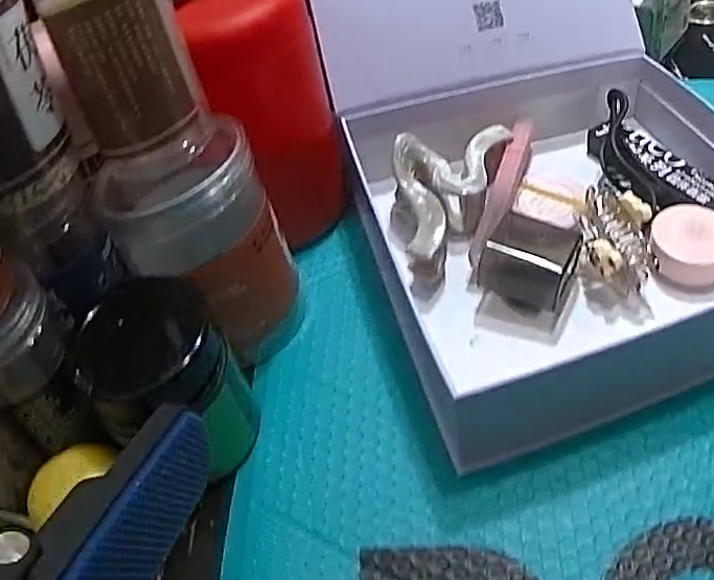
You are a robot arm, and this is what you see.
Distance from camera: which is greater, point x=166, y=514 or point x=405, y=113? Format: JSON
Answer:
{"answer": "point x=405, y=113"}
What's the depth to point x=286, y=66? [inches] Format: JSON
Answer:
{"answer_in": 12.8}
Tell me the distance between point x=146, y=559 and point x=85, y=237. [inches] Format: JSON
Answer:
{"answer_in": 8.9}
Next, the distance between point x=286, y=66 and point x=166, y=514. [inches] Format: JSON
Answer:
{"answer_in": 10.7}
